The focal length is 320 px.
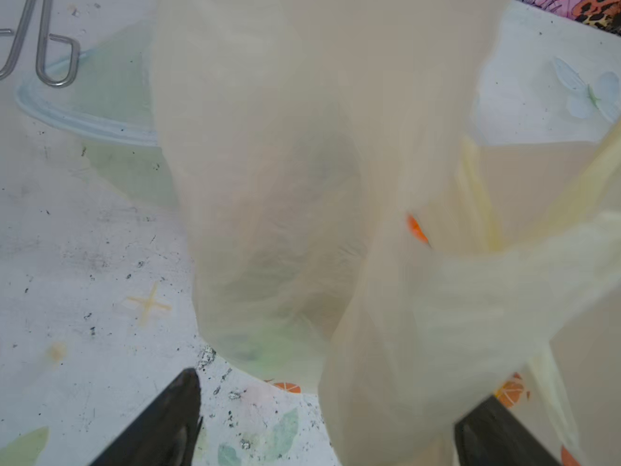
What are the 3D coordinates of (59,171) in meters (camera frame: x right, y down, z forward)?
(-0.204, -0.048, 0.268)

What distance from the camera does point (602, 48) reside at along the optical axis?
0.404m

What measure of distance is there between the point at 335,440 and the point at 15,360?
0.240 metres

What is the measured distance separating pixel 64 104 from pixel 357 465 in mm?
334

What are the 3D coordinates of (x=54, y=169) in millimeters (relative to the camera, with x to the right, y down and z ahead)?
(-208, -50, 267)

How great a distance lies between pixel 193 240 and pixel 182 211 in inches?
1.11

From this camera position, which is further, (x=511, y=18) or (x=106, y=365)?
(x=511, y=18)

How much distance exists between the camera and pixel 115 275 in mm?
259

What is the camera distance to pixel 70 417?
23.8cm

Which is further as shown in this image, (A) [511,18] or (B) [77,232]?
(A) [511,18]

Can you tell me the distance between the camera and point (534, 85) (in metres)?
0.371

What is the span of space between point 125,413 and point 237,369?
7.9 cm

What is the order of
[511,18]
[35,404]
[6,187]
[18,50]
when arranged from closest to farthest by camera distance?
[35,404]
[6,187]
[18,50]
[511,18]

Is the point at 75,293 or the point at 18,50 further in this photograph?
the point at 18,50

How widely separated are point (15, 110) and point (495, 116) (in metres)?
0.470

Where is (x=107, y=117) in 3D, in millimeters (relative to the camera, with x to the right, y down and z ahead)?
(-177, -95, 282)

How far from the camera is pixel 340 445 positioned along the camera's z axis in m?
0.130

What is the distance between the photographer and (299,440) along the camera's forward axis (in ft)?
0.836

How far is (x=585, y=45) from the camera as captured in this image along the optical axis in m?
0.400

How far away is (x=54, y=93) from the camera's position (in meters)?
0.279

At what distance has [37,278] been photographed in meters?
0.251

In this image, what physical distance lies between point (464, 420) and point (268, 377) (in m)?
0.187

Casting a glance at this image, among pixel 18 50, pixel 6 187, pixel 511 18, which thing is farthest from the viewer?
pixel 511 18
